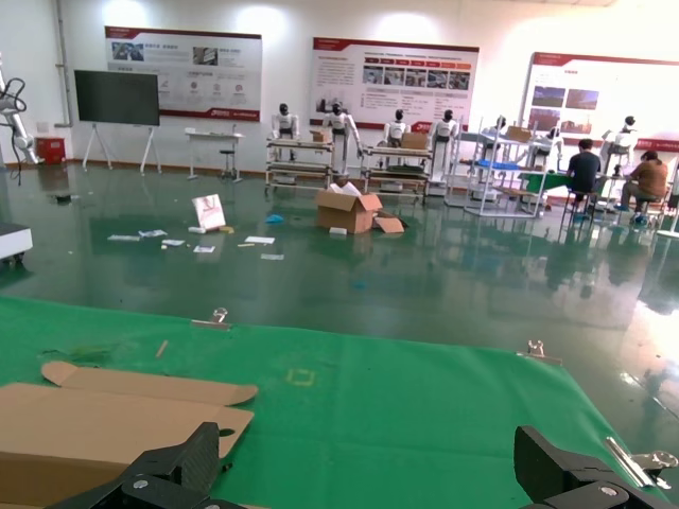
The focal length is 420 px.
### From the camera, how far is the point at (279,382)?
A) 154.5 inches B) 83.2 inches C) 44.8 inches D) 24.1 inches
D

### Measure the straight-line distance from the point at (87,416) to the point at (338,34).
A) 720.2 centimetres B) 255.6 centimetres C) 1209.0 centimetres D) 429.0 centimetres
A

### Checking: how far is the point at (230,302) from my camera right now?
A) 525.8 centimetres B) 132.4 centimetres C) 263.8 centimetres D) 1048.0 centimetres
C

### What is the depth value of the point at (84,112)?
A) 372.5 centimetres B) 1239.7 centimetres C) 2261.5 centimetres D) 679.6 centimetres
D

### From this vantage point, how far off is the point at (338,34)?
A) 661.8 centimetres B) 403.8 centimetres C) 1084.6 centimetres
A

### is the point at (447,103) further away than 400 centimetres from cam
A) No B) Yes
B

